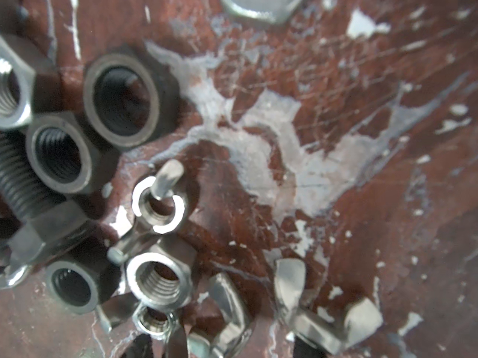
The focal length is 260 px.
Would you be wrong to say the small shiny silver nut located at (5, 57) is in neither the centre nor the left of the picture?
Yes
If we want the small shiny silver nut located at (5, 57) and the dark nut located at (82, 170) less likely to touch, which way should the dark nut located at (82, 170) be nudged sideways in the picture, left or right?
Right
